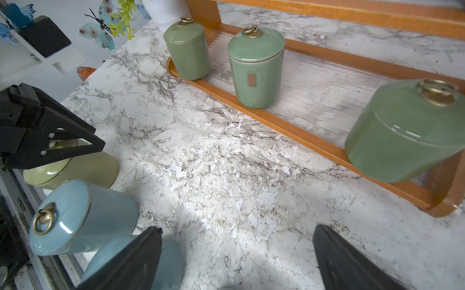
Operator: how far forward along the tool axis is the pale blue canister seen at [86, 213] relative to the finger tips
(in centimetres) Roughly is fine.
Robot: 7
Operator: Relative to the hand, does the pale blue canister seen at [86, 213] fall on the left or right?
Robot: left
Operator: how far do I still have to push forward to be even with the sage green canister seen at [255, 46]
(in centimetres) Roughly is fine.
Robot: 18
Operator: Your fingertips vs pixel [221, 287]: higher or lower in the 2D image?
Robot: higher
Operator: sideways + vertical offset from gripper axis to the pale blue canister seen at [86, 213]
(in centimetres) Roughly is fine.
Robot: 18 left, 6 down
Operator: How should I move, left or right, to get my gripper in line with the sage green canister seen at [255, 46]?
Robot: right
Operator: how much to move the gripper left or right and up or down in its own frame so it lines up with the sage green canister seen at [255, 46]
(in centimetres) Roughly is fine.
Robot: 2 right, 10 up
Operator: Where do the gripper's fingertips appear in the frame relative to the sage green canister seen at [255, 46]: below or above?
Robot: below
